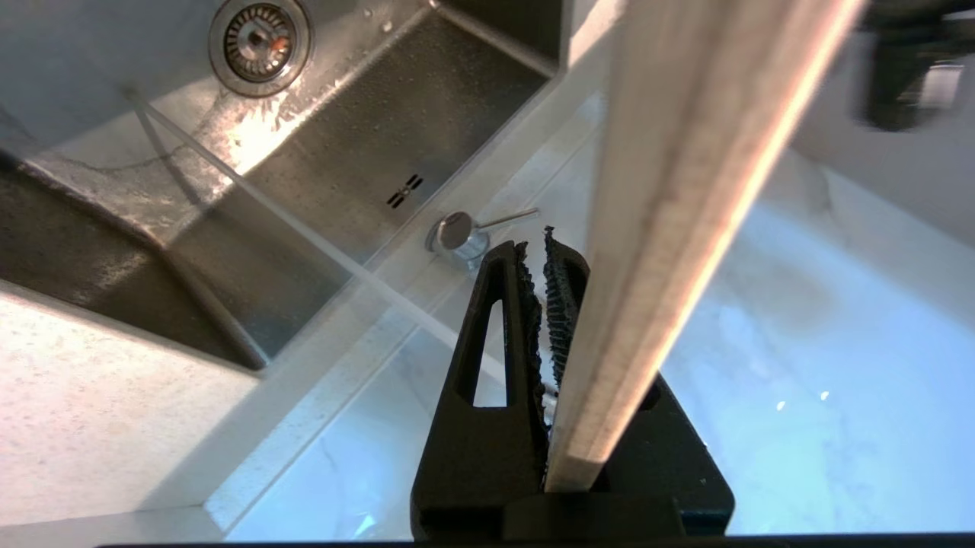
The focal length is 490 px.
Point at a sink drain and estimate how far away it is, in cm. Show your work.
Location: (259, 29)
Opposite edges: (209, 48), (309, 48)
Span in pixels = 309 - 209 = 100 px
Real span ≈ 10.8 cm
Depth = focal length × real span / span in pixels = 490 × 10.8 / 100 = 52.9 cm
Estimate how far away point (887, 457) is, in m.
0.530
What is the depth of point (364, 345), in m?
0.594
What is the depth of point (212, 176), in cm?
55.3
